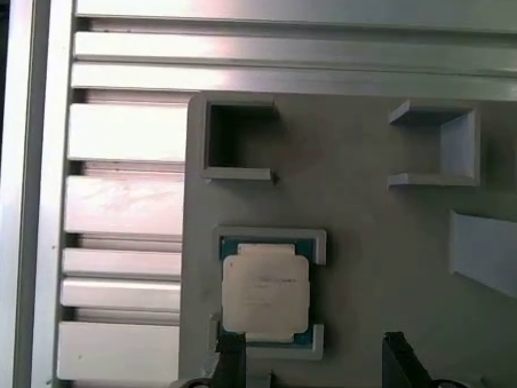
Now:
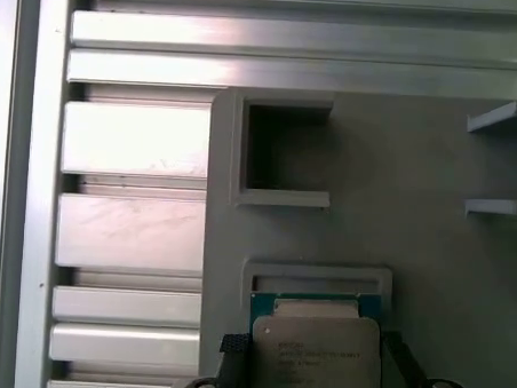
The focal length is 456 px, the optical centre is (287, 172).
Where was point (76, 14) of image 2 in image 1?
[77, 34]
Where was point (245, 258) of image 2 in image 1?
[212, 223]
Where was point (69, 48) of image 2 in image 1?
[72, 61]
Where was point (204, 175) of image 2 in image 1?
[180, 160]
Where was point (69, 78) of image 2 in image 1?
[72, 85]
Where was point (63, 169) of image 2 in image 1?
[69, 157]
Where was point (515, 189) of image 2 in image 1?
[427, 167]
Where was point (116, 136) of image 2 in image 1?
[111, 130]
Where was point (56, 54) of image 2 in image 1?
[62, 66]
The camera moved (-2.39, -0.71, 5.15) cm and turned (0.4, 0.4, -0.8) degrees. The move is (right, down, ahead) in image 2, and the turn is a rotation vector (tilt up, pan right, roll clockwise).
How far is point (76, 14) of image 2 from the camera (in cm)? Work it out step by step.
In image 1: (77, 34)
Lens distortion: small
Corrected for the turn = (77, 34) rotated by (-0.4, -0.4, 0.8) degrees = (76, 34)
Disparity in y = 34 - 14 = 20 px
Pixels from centre = 34 - 172 = -138 px
Depth = (focal length × move down - pixels from centre × move ahead) / disparity = (456 × (-0.71) - (-138) × 5.15) / 20 = (-323.76 - (-710.7)) / 20 = 386.94 / 20 = 19.3 cm
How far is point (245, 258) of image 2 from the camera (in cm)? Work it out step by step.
In image 1: (212, 223)
Lens distortion: small
Corrected for the turn = (212, 223) rotated by (-0.4, -0.4, 0.8) degrees = (208, 225)
Disparity in x = 208 - 245 = -37 px
Pixels from centre = 208 - 287 = -79 px
Depth = (focal length × move right - pixels from centre × move ahead) / disparity = (456 × (-2.39) - (-79) × 5.15) / (-37) = (-1089.84 - (-406.85)) / (-37) = -682.99 / (-37) = 18.5 cm
